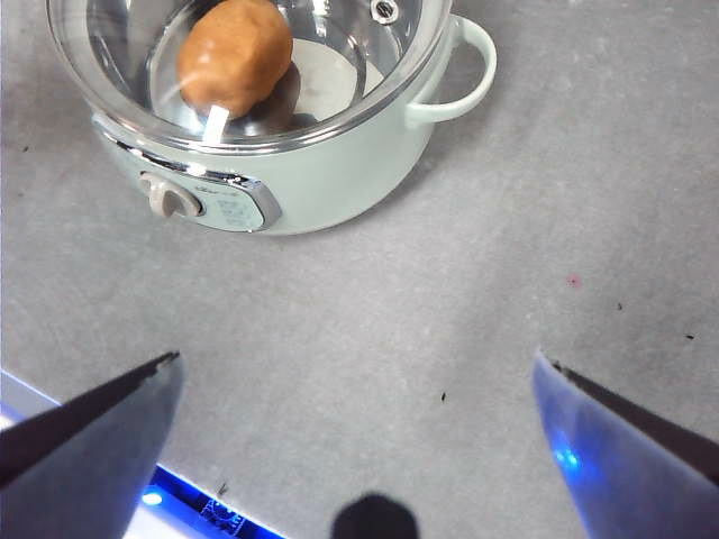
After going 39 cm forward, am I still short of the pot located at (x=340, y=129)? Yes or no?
No

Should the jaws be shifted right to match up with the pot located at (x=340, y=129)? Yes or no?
No

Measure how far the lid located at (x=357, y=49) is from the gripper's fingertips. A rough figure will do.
The straight-line distance between the gripper tips and the lid located at (x=357, y=49) is 0.35 m.

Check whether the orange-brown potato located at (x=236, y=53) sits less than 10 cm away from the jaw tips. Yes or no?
No

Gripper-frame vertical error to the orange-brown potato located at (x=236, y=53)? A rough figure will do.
The TCP, moving up or down in gripper coordinates to center on the orange-brown potato located at (x=236, y=53), needs to go 0.08 m up.

